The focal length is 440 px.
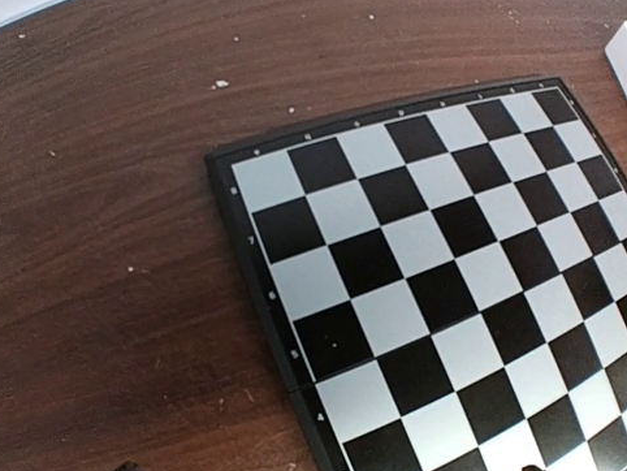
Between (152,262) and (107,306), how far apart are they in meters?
0.037

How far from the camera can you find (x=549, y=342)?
0.707ft

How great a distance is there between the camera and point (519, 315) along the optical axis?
0.221 m

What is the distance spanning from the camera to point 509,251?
235 millimetres

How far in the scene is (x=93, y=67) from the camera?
29.6cm

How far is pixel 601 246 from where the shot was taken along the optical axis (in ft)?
0.795

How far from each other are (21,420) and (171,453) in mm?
94

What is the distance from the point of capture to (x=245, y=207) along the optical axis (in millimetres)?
237

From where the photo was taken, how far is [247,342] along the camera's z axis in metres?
0.224

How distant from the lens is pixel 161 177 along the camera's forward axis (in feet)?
0.853

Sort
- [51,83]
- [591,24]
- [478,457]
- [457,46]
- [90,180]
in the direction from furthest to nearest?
[591,24]
[457,46]
[51,83]
[90,180]
[478,457]

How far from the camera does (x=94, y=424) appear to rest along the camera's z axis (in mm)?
200

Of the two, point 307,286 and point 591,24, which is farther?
point 591,24

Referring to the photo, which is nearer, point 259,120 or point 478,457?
point 478,457

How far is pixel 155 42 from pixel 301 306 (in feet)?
0.785

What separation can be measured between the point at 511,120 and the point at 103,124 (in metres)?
0.281

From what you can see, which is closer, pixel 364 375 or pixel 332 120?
pixel 364 375

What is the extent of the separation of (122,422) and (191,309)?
0.073 m

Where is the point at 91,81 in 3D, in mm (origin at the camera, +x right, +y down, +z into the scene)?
(-167, -119, 290)

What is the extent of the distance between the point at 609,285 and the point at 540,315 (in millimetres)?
61

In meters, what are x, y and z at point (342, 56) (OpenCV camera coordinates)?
(0.021, -0.133, 0.308)

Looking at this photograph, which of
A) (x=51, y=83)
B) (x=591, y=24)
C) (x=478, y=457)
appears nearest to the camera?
(x=478, y=457)

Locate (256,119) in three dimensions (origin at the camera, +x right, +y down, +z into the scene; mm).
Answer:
(-37, -77, 280)
